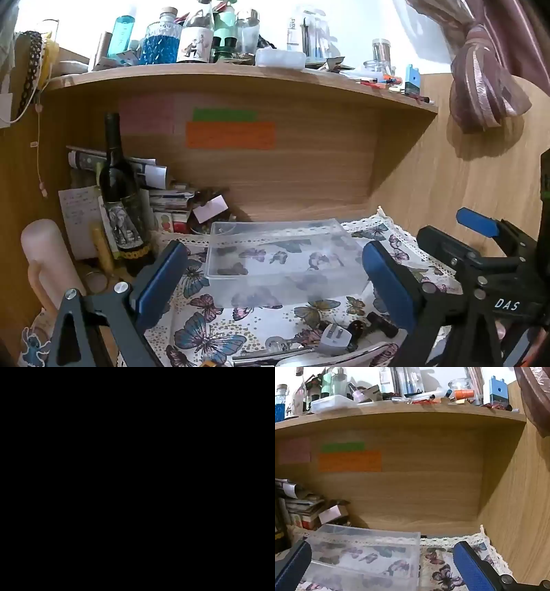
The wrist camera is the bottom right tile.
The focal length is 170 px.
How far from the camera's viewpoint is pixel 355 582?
24.9 cm

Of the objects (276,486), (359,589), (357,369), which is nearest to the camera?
(359,589)

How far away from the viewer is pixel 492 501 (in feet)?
1.44

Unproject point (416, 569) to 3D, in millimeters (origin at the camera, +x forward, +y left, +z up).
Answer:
(263, -11, -153)

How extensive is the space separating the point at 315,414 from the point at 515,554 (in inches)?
19.22

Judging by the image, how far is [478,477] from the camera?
51.3 cm

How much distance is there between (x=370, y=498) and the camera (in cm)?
51.6

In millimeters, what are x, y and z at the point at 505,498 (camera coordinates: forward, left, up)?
(368, -230, -41)

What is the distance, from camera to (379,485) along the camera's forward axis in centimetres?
51.0

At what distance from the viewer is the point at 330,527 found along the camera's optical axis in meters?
0.41

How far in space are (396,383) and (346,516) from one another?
428mm

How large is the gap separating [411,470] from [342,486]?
0.22m

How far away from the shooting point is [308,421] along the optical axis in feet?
0.85

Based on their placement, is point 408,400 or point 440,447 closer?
point 408,400

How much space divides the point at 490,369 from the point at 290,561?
607 mm

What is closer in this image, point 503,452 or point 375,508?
point 503,452

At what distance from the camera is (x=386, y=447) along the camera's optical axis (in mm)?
490

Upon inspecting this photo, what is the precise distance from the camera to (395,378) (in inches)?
16.34

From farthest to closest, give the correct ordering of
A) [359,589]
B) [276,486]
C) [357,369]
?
1. [357,369]
2. [276,486]
3. [359,589]

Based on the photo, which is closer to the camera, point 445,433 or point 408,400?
point 408,400

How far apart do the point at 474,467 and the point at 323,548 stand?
51.0 centimetres

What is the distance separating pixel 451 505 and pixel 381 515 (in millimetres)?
226

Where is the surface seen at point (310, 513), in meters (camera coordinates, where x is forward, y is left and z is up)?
(0.410, 0.289, -0.094)
